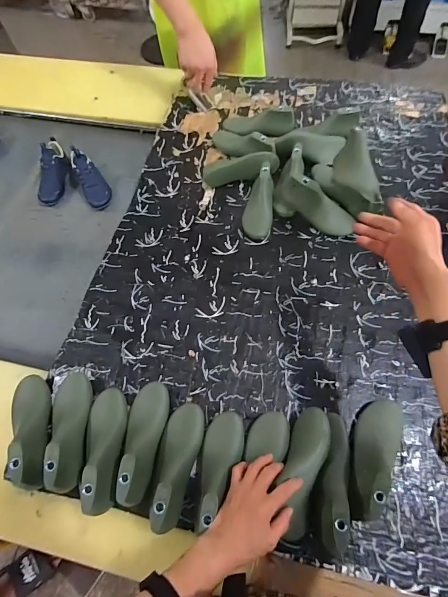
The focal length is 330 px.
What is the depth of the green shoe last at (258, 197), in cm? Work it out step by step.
Edges: (268, 162), (253, 239)
Actual span ≈ 18.7 cm
Apparent span = √((268 - 253)² + (239 - 162)²) = 78 px
Depth = focal length × actual span / apparent span = 330 × 18.7 / 78 = 79.1 cm
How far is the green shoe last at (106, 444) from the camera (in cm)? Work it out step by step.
Edges: (114, 387), (92, 516)
Actual span ≈ 21.8 cm
Apparent span = √((114 - 92)² + (516 - 387)²) = 131 px
Depth = focal length × actual span / apparent span = 330 × 21.8 / 131 = 54.9 cm
